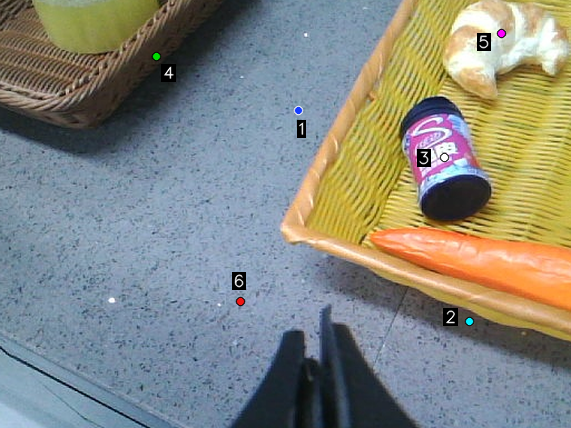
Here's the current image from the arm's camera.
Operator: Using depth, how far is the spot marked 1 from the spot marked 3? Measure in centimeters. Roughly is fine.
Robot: approx. 16 cm
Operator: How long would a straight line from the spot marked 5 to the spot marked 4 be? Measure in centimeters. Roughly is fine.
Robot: approx. 29 cm
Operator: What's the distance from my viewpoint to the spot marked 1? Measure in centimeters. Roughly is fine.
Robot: approx. 48 cm
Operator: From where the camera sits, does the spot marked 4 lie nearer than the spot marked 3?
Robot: nope
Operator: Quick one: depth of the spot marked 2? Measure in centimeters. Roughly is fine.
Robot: approx. 34 cm
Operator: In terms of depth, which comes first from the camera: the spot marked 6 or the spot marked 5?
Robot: the spot marked 6
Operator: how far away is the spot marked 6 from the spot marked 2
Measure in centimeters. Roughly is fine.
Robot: approx. 15 cm
